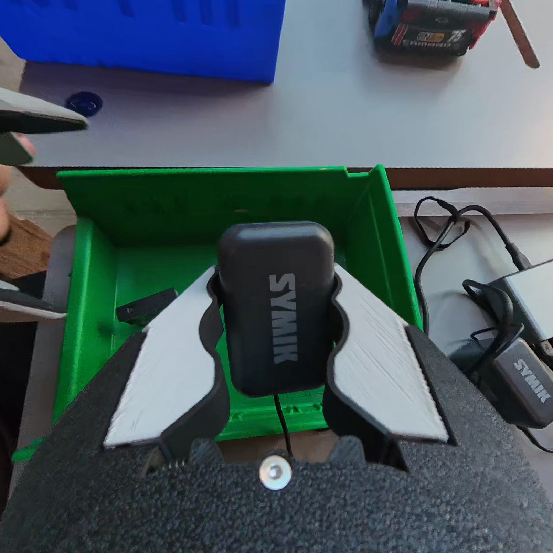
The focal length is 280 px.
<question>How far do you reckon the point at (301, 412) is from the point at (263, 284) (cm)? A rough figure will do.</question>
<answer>Roughly 14 centimetres in a straight line.</answer>
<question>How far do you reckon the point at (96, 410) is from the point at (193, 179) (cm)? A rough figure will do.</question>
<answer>Roughly 22 centimetres in a straight line.</answer>
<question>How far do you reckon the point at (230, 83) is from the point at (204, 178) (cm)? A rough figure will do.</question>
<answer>Roughly 15 centimetres in a straight line.</answer>
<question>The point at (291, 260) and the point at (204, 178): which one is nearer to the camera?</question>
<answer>Looks like the point at (291, 260).</answer>
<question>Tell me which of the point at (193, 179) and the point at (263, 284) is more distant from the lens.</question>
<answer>It would be the point at (193, 179).</answer>
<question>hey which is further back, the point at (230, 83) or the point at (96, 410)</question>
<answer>The point at (230, 83), I'd say.</answer>
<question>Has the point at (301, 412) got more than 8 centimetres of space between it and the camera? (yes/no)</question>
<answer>Yes.</answer>
